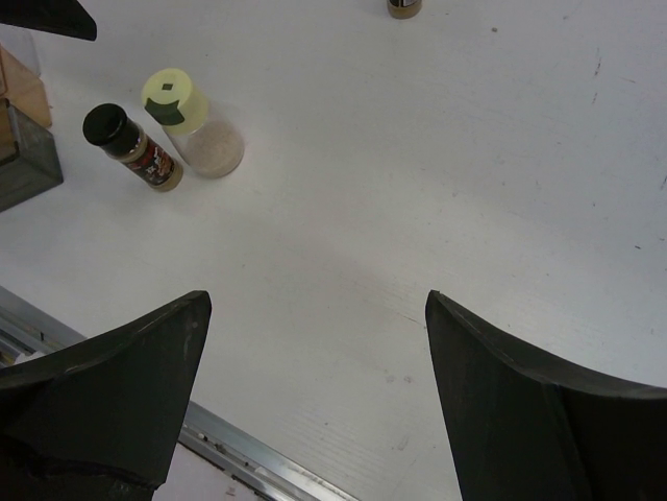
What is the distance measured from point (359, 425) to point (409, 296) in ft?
0.396

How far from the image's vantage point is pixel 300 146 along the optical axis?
1.421 feet

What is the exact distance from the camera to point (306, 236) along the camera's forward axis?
0.405 metres

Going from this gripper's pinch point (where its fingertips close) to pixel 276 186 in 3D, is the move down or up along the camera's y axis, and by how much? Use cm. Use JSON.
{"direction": "up", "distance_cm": 9.0}

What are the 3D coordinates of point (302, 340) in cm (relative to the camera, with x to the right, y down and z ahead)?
(-2.9, 7.7, 37.8)

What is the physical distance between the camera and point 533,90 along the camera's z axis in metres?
0.412

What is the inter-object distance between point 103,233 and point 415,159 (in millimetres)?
341

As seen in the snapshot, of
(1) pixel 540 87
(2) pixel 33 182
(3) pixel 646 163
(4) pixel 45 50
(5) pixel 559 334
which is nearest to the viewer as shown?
(5) pixel 559 334

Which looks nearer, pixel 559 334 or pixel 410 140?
pixel 559 334

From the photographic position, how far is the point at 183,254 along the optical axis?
42.0 centimetres

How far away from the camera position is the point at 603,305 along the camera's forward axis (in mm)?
349

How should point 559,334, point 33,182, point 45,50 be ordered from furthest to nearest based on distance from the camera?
point 45,50 > point 33,182 > point 559,334

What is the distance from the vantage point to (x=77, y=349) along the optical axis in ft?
0.298

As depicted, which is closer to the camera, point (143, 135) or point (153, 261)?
point (143, 135)

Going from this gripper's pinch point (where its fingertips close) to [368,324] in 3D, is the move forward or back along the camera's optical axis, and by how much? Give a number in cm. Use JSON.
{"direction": "forward", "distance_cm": 22.4}

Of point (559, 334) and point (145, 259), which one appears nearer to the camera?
point (559, 334)

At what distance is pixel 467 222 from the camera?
386 mm

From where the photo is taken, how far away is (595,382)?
71mm

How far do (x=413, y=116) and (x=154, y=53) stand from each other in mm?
329

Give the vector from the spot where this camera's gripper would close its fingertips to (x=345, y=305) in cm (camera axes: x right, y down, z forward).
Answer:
(1.7, 2.8, 23.2)

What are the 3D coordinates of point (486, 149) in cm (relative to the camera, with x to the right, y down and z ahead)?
(15.1, -10.6, 40.2)

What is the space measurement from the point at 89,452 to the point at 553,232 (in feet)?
1.279

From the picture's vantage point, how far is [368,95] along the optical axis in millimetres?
438

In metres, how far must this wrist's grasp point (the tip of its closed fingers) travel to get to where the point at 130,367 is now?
0.070

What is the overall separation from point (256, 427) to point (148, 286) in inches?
7.07

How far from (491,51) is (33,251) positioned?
543 millimetres

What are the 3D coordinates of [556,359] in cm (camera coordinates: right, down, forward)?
(4.9, 2.2, 8.8)
